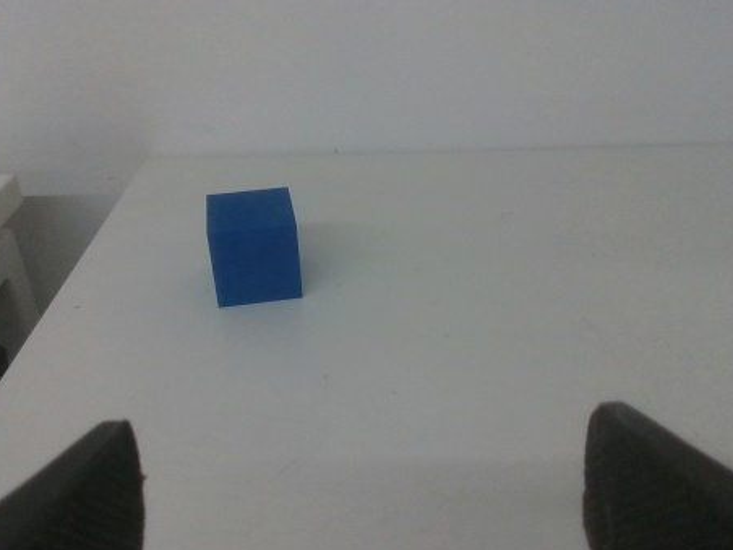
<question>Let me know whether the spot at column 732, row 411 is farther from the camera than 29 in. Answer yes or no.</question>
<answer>No.</answer>
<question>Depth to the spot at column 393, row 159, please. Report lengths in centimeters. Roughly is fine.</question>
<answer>Around 64 cm.</answer>
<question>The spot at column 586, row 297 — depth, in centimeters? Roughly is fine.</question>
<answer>Around 45 cm.</answer>
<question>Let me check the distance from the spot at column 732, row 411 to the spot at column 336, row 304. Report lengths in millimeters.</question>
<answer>Around 219 mm.</answer>
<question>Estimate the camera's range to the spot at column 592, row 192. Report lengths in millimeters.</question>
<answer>Around 572 mm.</answer>
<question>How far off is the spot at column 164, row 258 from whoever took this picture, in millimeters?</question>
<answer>Around 506 mm.</answer>
